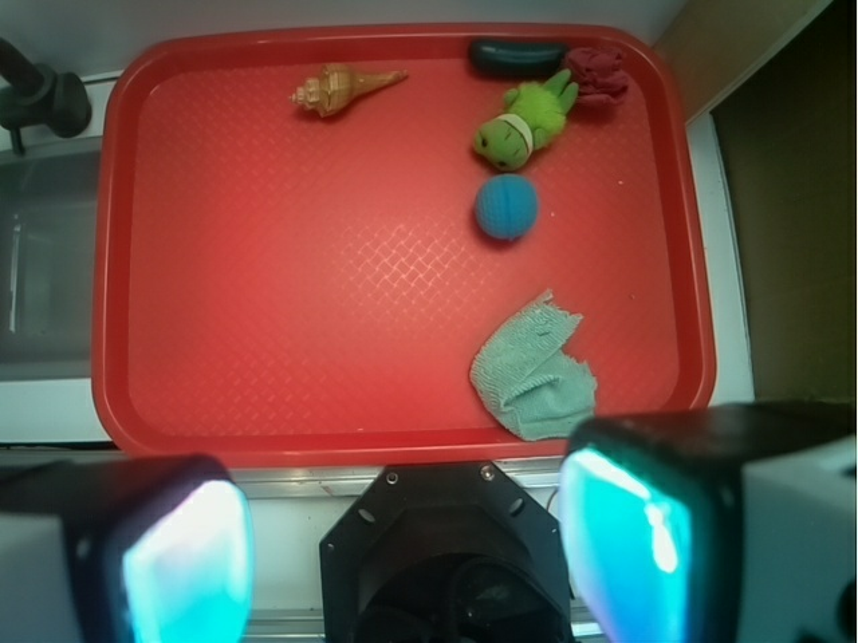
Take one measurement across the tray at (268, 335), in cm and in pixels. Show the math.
True size ≈ 39.6 cm
Edge pixels: (97, 253), (700, 236)
Size in pixels = sqrt((700 - 97)^2 + (253 - 236)^2) = 603 px
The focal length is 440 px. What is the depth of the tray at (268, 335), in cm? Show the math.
Distance from the camera = focal length * true size / size in pixels = 440 * 39.6 / 603 = 28.9 cm
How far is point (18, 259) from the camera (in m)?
0.296
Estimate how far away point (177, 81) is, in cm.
29.8
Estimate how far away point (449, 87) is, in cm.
29.8
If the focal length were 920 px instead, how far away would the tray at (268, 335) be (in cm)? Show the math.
Distance from the camera = focal length * true size / size in pixels = 920 * 39.6 / 603 = 60.4 cm
